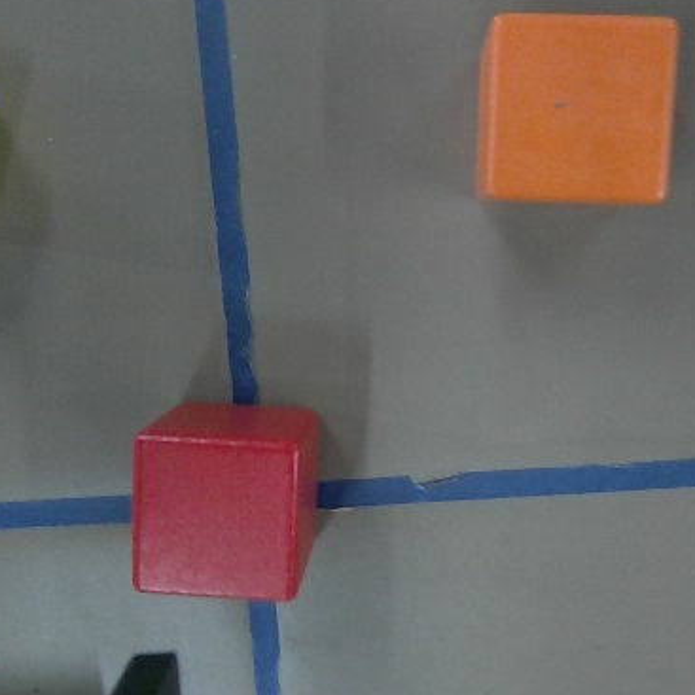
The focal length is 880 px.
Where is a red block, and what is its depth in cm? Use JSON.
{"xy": [224, 472], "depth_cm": 25.8}
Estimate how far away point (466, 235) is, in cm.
29.3
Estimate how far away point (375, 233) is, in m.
0.29
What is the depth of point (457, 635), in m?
0.31
